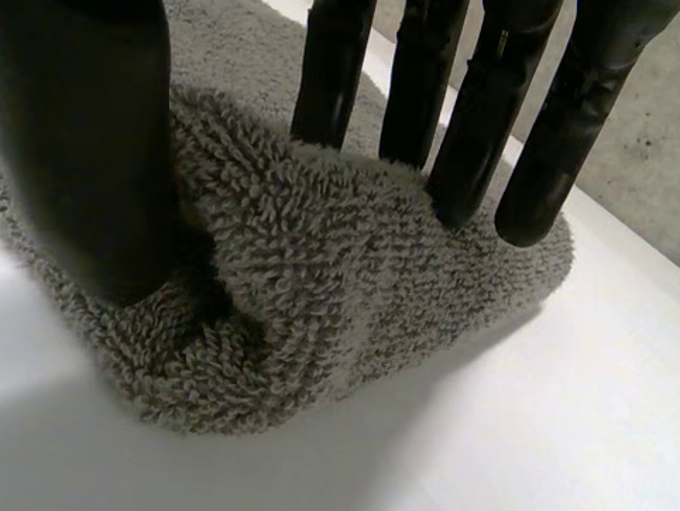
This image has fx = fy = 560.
the point at (676,123) camera range	550mm
the point at (612,115) distance to camera	579mm
nearer the camera, the point at (652,284) or the point at (598,192)	The point at (652,284)
the point at (652,172) distance from viewpoint	568mm
lens-to-point at (618,239) distance	525mm
distance between the point at (652,284) and the point at (598,192)	154mm
the point at (627,100) observed depth	571mm
